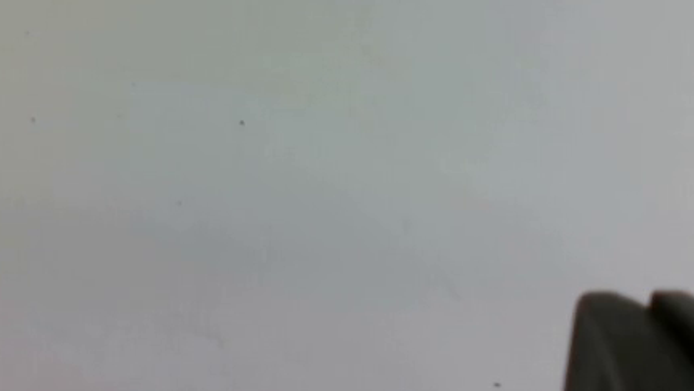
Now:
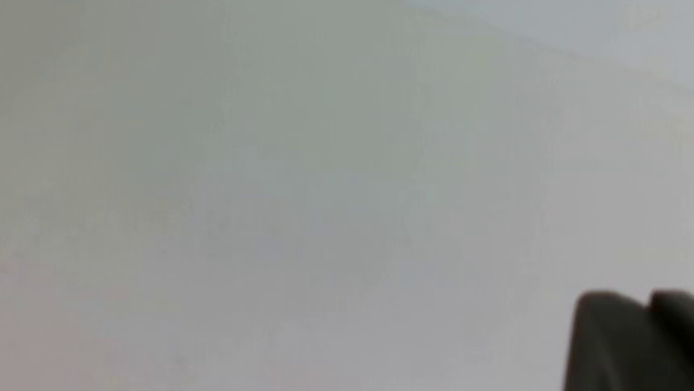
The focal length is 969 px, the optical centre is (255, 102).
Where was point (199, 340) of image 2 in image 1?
[264, 98]
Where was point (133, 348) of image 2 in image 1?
[187, 109]
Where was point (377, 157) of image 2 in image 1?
out of view
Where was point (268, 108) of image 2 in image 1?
out of view
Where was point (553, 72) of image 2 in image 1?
out of view
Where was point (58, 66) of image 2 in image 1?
out of view
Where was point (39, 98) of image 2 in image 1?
out of view
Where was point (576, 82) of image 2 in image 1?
out of view
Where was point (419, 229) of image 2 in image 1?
out of view
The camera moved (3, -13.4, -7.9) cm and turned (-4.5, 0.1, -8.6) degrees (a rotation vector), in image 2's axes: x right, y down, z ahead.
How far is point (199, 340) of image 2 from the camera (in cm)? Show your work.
Match in image 1: (264, 98)
Lens distortion: small
Corrected for the turn = (264, 98) rotated by (4.5, -0.1, 8.6) degrees = (269, 23)
Disparity in y = 23 - 340 = -317 px
Pixels from centre = 23 - 102 = -79 px
Depth = (focal length * move down - pixels from centre * move ahead) / disparity = (969 * (-13.4) - (-79) * (-7.9)) / (-317) = (-12984.6 - 624.1) / (-317) = -13608.7 / (-317) = 42.9 cm
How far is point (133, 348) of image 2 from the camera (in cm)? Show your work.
Match in image 1: (187, 109)
Lens distortion: small
Corrected for the turn = (187, 109) rotated by (4.5, -0.1, 8.6) degrees = (191, 23)
Disparity in y = 23 - 348 = -325 px
Pixels from centre = 23 - 102 = -79 px
Depth = (focal length * move down - pixels from centre * move ahead) / disparity = (969 * (-13.4) - (-79) * (-7.9)) / (-325) = (-12984.6 - 624.1) / (-325) = -13608.7 / (-325) = 41.9 cm
